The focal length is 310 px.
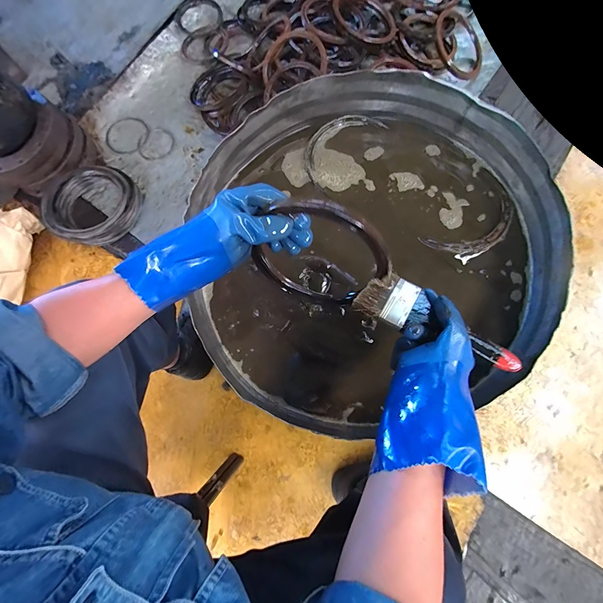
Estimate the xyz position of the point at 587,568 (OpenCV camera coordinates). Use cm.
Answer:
(56.9, 53.3, 61.5)

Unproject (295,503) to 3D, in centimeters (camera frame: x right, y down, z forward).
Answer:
(-1.5, 46.8, 71.4)

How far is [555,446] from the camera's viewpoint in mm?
691

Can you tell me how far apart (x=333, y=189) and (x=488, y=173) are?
0.277 meters

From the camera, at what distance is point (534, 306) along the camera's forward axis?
0.473 meters

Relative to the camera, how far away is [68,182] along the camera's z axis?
2.620ft

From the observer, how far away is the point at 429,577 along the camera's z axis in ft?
0.824

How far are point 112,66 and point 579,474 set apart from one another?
5.505 feet

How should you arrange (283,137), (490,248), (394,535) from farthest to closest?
(283,137) > (490,248) > (394,535)

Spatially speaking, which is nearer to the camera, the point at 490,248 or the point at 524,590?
the point at 490,248

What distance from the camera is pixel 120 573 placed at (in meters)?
0.196

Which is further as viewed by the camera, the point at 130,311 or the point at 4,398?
the point at 130,311

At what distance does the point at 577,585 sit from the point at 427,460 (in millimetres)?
702

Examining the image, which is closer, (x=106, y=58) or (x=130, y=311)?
(x=130, y=311)

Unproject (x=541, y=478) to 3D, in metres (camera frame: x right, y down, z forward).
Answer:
(0.522, 0.386, 0.672)

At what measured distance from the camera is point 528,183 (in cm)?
49.7

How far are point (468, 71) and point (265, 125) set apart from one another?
0.810 metres

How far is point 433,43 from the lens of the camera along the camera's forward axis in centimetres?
93.8

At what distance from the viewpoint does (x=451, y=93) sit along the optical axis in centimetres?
50.2

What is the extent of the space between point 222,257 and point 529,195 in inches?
19.65

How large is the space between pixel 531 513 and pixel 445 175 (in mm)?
721

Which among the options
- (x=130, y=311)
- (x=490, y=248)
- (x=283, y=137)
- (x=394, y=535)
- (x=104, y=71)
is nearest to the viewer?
(x=394, y=535)

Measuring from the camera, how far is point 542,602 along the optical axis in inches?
23.79
